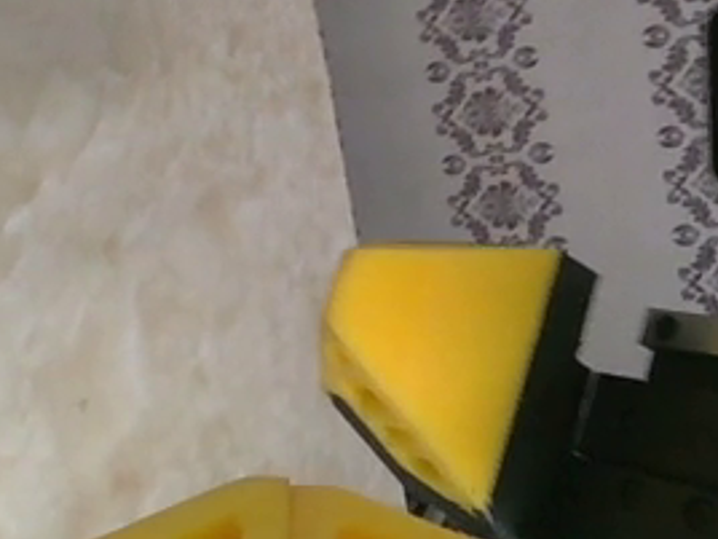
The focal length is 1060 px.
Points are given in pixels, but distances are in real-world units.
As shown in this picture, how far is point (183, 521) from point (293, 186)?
46.4 centimetres

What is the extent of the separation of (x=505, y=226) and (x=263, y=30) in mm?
225

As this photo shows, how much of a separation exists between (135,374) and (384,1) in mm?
354

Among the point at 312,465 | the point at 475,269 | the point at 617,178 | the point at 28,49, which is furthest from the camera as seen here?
the point at 617,178

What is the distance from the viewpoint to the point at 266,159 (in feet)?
1.70

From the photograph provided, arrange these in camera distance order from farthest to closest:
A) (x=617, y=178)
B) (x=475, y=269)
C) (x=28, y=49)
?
(x=617, y=178) > (x=28, y=49) > (x=475, y=269)

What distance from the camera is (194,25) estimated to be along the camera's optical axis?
1.502 feet

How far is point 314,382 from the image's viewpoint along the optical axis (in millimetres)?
548

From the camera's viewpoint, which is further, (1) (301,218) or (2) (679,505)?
(1) (301,218)

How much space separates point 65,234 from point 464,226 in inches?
14.45

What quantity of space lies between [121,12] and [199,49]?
0.06 meters

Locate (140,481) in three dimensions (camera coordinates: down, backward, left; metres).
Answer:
(0.077, -0.393, 0.081)

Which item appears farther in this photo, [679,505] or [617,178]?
[617,178]

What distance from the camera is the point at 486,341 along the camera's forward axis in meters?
0.22

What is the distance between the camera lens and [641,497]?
222mm

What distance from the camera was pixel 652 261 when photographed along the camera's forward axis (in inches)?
25.67

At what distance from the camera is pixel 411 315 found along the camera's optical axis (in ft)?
0.68

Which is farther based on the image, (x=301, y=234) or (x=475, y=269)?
(x=301, y=234)

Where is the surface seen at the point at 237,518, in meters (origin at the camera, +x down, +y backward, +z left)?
(0.019, -0.085, 0.010)

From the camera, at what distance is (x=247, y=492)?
3.53 inches

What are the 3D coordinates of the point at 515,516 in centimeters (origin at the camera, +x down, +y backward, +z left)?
(5.1, -23.0, -3.2)

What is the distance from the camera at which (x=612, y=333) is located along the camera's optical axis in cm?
67.2

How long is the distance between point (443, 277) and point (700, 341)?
0.212ft
